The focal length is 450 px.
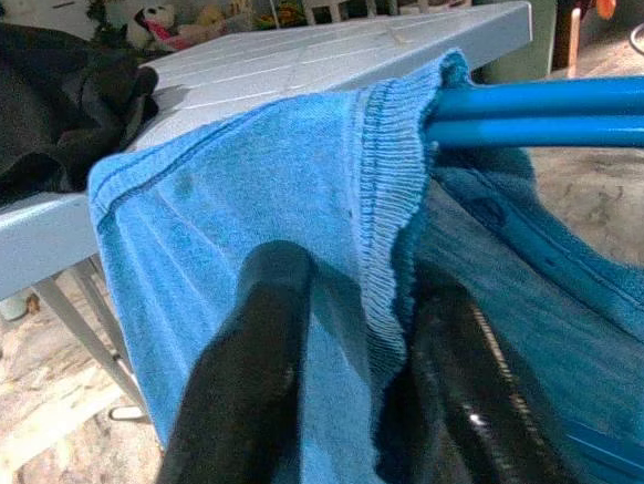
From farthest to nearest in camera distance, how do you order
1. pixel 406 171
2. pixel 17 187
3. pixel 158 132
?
1. pixel 158 132
2. pixel 17 187
3. pixel 406 171

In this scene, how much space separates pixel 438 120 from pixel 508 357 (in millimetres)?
41

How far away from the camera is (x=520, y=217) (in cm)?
10.6

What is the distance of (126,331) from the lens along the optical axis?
0.495 ft

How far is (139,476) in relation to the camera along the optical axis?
95.9 centimetres

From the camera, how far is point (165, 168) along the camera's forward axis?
12.0cm

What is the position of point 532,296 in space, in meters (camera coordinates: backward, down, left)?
(-0.113, 0.014, -0.053)

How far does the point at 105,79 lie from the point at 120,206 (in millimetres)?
358

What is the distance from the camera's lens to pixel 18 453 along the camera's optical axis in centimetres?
109.4

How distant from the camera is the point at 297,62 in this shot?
1.807 ft

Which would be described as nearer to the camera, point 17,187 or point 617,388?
point 617,388

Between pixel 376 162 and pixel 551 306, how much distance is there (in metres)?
0.07

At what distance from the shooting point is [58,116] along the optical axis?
38.1cm

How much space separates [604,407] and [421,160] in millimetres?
87

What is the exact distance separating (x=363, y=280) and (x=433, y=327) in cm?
1.6

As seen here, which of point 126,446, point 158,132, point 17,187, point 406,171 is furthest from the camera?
point 126,446

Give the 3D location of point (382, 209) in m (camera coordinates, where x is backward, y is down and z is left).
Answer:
(-0.077, -0.005, -0.010)

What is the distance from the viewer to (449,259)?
105 millimetres

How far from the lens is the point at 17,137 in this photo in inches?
13.94

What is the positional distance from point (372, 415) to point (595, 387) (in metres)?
0.07

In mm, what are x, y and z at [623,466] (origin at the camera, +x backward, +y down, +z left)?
(-104, 52, -70)

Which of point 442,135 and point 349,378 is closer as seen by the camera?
point 442,135

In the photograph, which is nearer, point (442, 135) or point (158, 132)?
point (442, 135)
